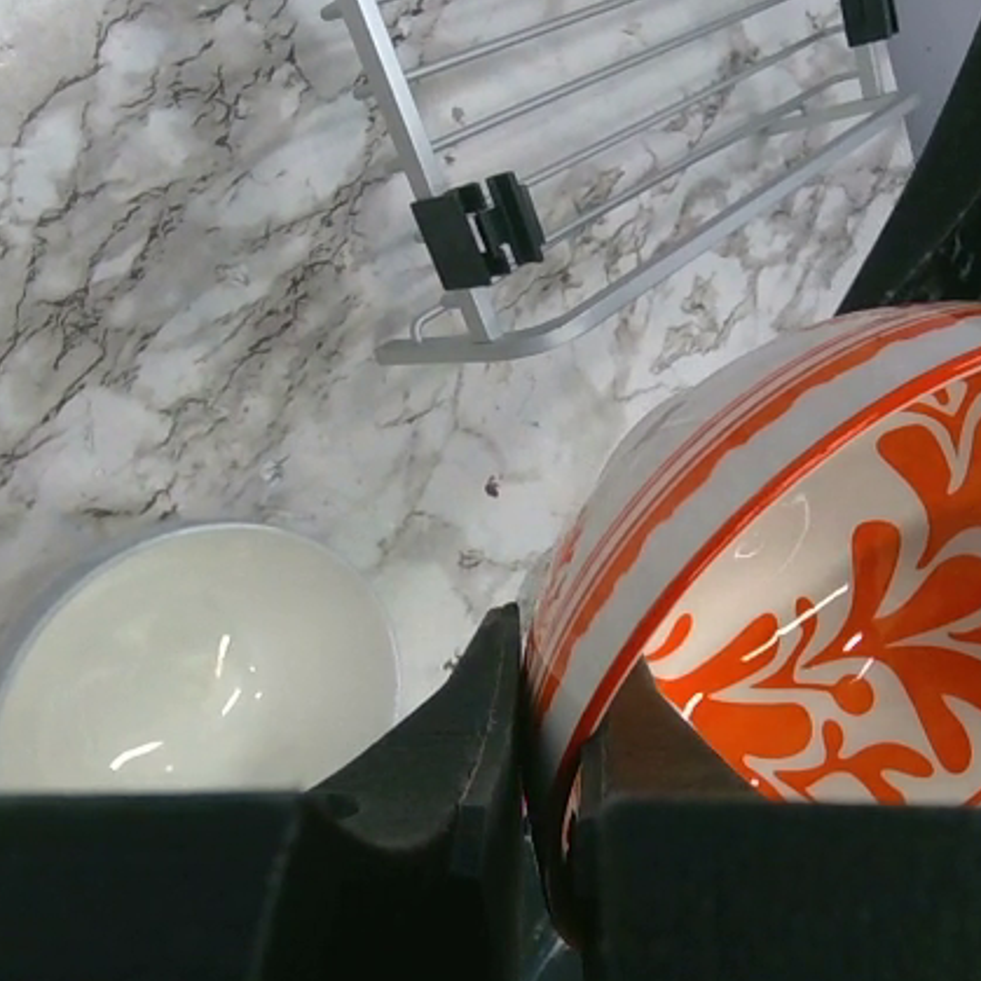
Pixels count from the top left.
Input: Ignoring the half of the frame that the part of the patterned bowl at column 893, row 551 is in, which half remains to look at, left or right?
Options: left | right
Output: left
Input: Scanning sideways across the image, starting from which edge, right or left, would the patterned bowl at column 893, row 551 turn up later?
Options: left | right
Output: left
